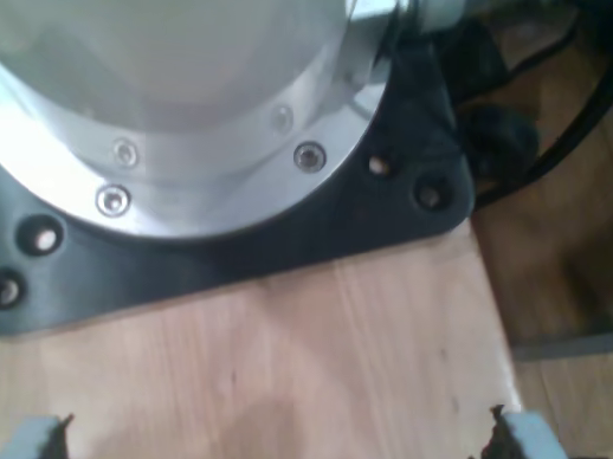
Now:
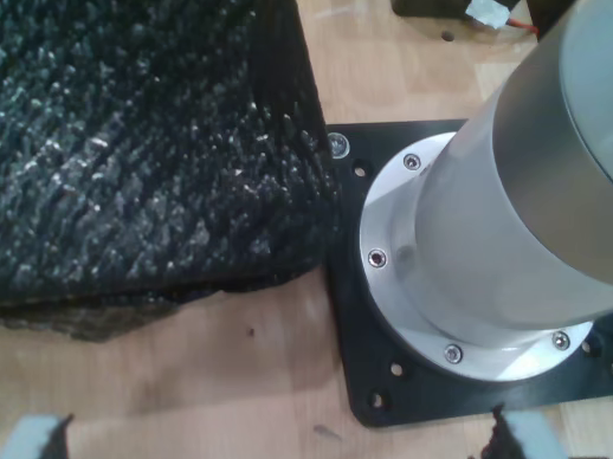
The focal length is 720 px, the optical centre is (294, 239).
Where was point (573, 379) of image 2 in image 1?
[350, 218]
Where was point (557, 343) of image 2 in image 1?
[303, 162]
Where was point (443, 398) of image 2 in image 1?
[118, 275]
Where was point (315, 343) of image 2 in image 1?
out of view
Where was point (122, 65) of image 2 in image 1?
out of view
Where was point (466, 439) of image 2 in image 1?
[169, 335]
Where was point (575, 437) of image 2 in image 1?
[361, 310]
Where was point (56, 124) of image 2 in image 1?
out of view
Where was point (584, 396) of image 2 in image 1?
[368, 245]
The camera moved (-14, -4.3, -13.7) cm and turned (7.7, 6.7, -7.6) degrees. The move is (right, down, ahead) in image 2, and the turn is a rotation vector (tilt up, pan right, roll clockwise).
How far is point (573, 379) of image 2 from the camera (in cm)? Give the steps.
Match in image 1: (350, 218)
Lens distortion: small
Corrected for the turn = (350, 218) rotated by (-7.7, -6.7, 7.6) degrees = (262, 317)
Disparity in x = 262 - 573 = -311 px
Pixels from centre = 262 - 294 = -32 px
Depth = (focal length × move right - pixels from centre × move ahead) / disparity = (720 × (-14) - (-32) × (-13.7)) / (-311) = (-10080 - 438.4) / (-311) = -10518.4 / (-311) = 33.8 cm
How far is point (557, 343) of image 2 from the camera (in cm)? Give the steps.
Match in image 1: (303, 162)
Lens distortion: small
Corrected for the turn = (303, 162) rotated by (-7.7, -6.7, 7.6) degrees = (223, 255)
Disparity in x = 223 - 557 = -334 px
Pixels from centre = 223 - 294 = -71 px
Depth = (focal length × move right - pixels from centre × move ahead) / disparity = (720 × (-14) - (-71) × (-13.7)) / (-334) = (-10080 - 972.7) / (-334) = -11052.7 / (-334) = 33.1 cm
